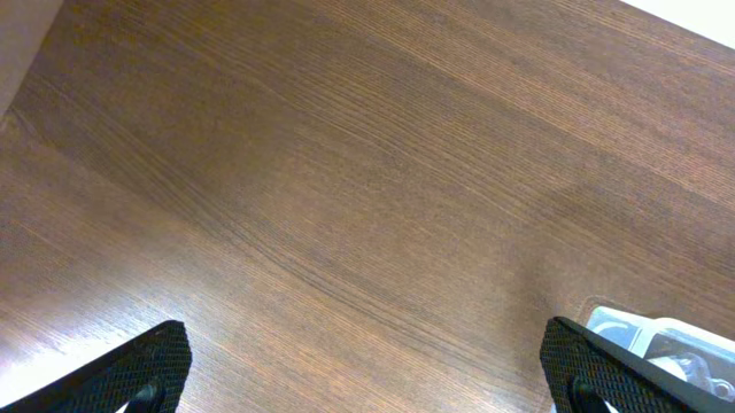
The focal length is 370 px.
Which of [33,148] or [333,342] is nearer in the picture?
[333,342]

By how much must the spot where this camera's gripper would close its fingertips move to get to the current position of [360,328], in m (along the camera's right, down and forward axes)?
(-0.009, 0.094, 0.299)

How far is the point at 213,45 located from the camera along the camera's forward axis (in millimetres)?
426

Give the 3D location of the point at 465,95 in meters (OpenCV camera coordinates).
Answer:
(0.103, -0.120, 0.397)

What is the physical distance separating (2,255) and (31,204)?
0.07m

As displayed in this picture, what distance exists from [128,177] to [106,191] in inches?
1.22

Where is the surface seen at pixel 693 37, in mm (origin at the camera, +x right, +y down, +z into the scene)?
(333, -175, 380)

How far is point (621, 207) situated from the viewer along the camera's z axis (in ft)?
1.24

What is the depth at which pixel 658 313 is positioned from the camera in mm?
369

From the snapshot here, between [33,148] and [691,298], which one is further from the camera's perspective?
[33,148]

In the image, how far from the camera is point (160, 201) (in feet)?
1.38

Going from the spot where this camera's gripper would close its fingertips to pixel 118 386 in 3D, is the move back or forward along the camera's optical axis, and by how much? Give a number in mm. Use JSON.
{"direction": "back", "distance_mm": 26}

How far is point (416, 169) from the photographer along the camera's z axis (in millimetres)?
398

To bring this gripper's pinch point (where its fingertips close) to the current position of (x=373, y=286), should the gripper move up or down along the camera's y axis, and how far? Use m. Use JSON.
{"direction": "down", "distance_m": 0.050}

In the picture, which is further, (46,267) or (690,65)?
(46,267)

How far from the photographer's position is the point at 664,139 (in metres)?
0.38

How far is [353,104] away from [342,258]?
16.7 centimetres

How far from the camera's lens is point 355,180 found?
40.3 cm

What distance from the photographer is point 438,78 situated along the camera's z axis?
0.40 meters

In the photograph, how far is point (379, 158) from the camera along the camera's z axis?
402 mm

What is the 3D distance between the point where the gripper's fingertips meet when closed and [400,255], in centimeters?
30.2

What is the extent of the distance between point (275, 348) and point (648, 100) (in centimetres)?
47.0

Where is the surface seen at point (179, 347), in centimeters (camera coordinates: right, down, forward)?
(-4.7, 3.5, 9.2)

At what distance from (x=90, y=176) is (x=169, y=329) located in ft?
1.46

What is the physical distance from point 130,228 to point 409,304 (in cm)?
32.6
